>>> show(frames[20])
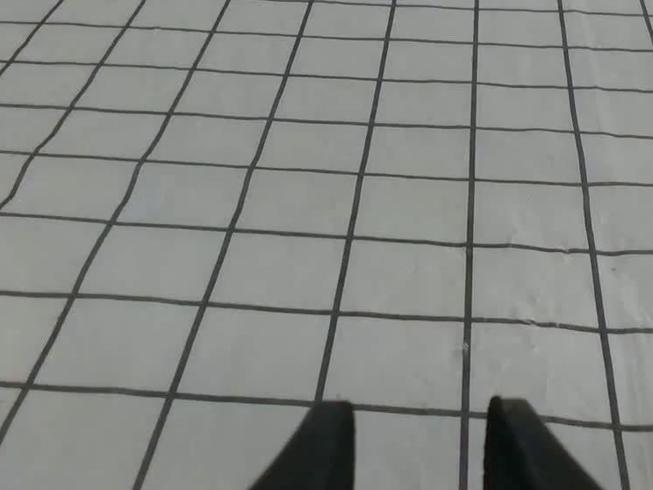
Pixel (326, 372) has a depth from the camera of 27.5 centimetres.
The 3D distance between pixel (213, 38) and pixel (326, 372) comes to 25.0 centimetres.
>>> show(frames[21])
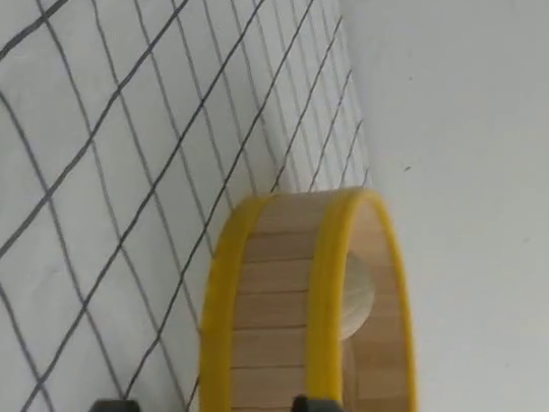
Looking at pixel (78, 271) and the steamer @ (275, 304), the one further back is the steamer @ (275, 304).
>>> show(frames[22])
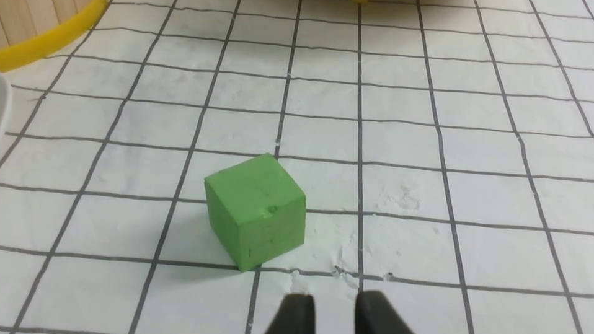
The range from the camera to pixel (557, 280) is 26.1 centimetres.
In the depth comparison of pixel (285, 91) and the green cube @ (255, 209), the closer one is the green cube @ (255, 209).
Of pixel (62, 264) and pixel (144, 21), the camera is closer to pixel (62, 264).
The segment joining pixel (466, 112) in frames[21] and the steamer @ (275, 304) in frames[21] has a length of 42.8 centimetres.
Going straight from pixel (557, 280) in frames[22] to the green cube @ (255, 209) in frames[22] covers 14.6 centimetres.
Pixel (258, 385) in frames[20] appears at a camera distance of 27.2 centimetres.
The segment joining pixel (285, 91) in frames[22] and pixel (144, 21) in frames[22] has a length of 13.2 centimetres.
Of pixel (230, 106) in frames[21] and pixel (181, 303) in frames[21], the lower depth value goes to pixel (181, 303) in frames[21].
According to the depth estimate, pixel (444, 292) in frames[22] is 25.4 centimetres from the camera.
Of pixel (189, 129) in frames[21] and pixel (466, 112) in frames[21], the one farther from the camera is pixel (466, 112) in frames[21].
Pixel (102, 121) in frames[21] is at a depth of 36.9 centimetres.
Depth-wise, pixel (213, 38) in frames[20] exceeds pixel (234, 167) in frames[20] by 9.0 centimetres.
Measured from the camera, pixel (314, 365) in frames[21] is 41.7 centimetres away.
